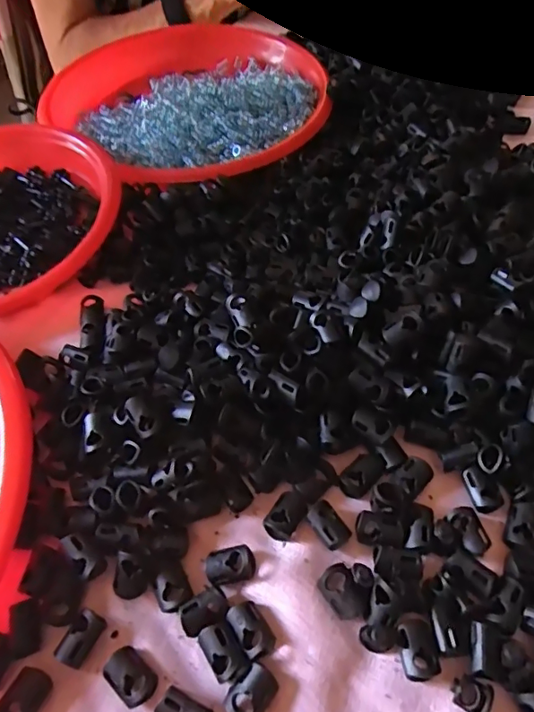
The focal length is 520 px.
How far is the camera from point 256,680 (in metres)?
0.198

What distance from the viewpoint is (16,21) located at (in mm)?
649

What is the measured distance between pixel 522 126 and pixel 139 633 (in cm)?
43.1

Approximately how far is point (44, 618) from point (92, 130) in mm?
338

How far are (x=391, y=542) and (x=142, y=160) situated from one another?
30.4 centimetres

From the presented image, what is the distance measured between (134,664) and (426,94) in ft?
1.307

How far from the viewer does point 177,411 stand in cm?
24.3

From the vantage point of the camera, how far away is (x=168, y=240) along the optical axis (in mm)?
326

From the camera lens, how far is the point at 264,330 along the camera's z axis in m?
0.267

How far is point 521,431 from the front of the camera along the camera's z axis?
0.784 ft

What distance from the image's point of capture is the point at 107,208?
322 mm

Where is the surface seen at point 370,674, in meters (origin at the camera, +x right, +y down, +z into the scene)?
(0.040, 0.124, 0.202)

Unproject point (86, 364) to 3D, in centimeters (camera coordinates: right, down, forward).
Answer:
(-9.7, 0.5, 27.9)

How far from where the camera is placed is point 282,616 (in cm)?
21.2

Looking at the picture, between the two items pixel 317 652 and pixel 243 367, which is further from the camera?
pixel 243 367

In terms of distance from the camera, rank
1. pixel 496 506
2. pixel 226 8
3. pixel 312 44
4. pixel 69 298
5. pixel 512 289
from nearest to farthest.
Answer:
1. pixel 496 506
2. pixel 512 289
3. pixel 69 298
4. pixel 312 44
5. pixel 226 8

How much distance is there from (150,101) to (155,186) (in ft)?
0.338

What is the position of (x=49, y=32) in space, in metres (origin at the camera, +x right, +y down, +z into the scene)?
(-0.241, -0.359, 0.578)

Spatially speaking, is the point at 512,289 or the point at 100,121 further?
the point at 100,121

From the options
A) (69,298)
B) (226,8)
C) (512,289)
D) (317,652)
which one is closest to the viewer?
(317,652)

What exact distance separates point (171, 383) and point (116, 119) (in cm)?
24.9

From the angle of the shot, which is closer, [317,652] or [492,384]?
[317,652]

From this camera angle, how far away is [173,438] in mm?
245
